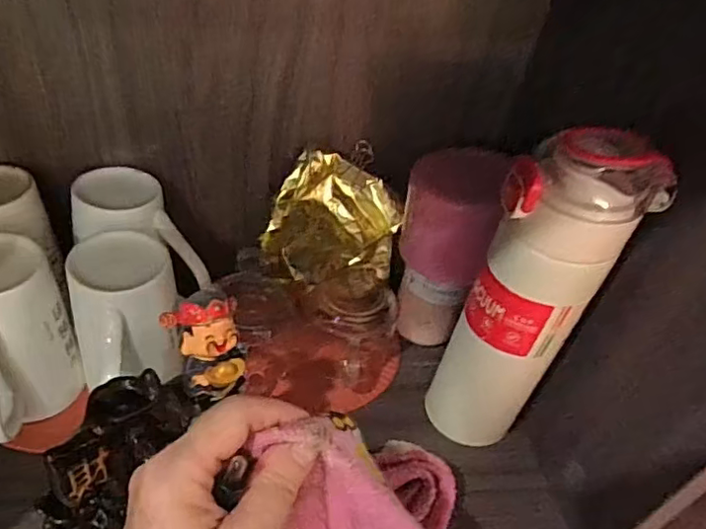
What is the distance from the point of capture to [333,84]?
1.492 feet

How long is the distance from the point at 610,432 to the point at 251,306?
0.878ft

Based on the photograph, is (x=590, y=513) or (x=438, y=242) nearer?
(x=590, y=513)

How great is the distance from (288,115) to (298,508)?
314 mm

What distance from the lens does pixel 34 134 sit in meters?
0.42

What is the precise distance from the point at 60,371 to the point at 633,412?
373 mm

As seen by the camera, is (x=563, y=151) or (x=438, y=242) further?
(x=438, y=242)

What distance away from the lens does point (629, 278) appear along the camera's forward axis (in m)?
0.37

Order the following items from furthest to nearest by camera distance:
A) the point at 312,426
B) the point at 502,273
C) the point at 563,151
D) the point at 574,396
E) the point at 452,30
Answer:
the point at 452,30 > the point at 574,396 > the point at 502,273 > the point at 563,151 > the point at 312,426

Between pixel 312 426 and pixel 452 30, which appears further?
pixel 452 30

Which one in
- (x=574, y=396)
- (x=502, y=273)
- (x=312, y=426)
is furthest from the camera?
(x=574, y=396)

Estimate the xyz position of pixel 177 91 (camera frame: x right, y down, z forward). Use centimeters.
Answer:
(-12.9, -12.1, 43.3)

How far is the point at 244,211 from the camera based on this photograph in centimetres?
50.4

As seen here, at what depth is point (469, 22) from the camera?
450 millimetres

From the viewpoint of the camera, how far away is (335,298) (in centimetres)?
48.4

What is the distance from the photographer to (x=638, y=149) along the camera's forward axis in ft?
1.08

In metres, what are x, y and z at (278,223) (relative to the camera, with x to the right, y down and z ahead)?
(-0.062, -0.030, 0.476)

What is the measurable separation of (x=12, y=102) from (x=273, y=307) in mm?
238

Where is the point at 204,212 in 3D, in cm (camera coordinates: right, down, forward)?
(-12.7, -4.1, 49.3)

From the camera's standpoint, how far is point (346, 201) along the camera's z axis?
49.0 centimetres

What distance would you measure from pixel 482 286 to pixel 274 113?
0.674 ft

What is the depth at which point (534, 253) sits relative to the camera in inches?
13.69

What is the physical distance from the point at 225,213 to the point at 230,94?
0.10m
